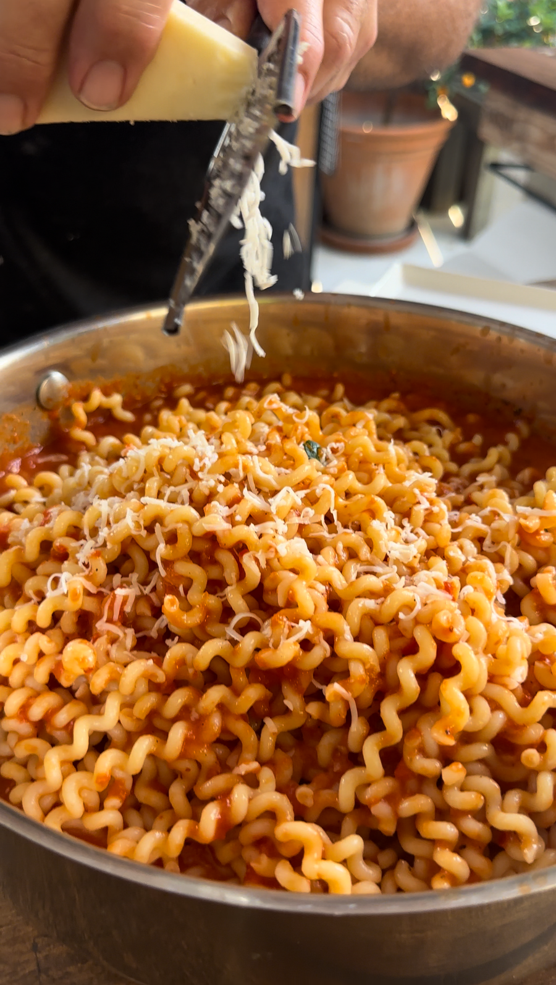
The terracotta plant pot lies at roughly one hundred twenty-seven centimetres from the camera.
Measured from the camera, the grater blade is forty-one centimetres away.
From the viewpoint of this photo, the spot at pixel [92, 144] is sixty centimetres away.
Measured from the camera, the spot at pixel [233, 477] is forty-four centimetres away.
